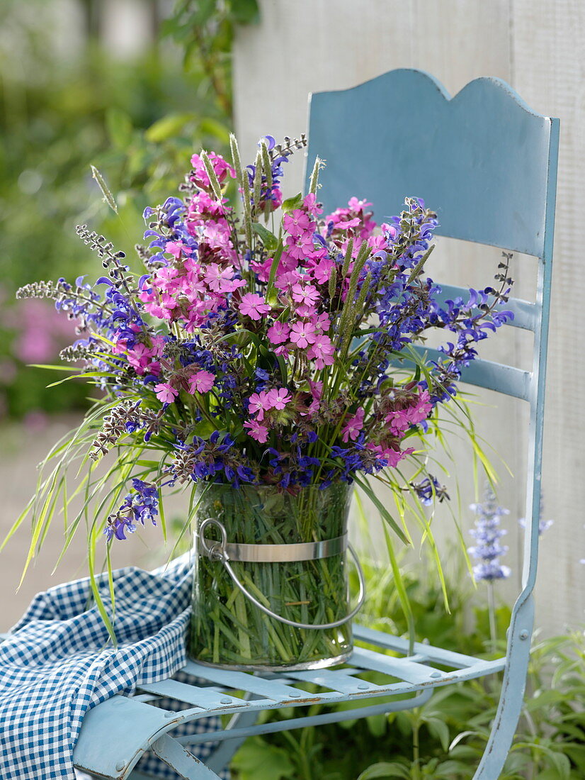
Distance from camera: which is greater, the metal handle loop at (224,558) or the lavender flower spike in background at (489,539)? Return JSON.
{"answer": "lavender flower spike in background"}
The bouquet of wildflowers at (259,346): how wide? (Unit: m) Return JSON.
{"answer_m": 0.42}
Can you estimate how long the lavender flower spike in background at (489,539) is? (Unit: m) Return JSON.
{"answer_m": 0.10}
length the metal handle loop at (224,558) please
(Unit: m) Return JSON.
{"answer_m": 0.15}
More than 0.34 m wide: is that true of the glass jar vase at (270,578)? Return JSON.
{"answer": false}
Looking at the picture, what's the actual width of the lavender flower spike in background at (489,539)? (Unit: m) Return JSON.
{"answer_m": 0.03}
Please determine how far apart the glass jar vase at (270,578) and the chair seat slat at (243,681) are. (Unit: m) Return JSON.
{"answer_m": 0.09}
